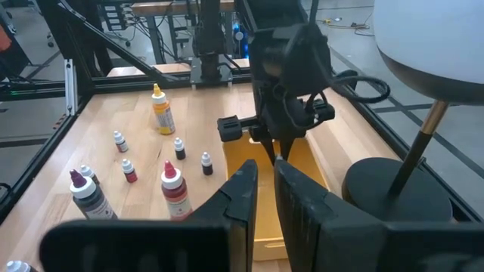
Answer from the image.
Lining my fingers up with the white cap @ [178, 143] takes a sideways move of 13.5 centimeters to the left.
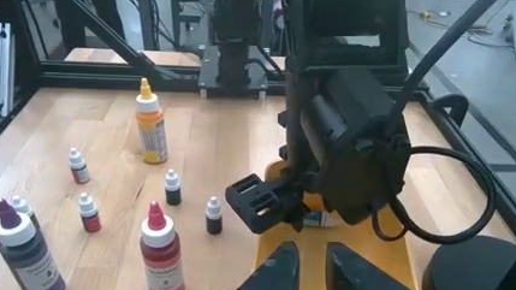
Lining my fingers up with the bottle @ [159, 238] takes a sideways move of 10.3 centimeters to the left.
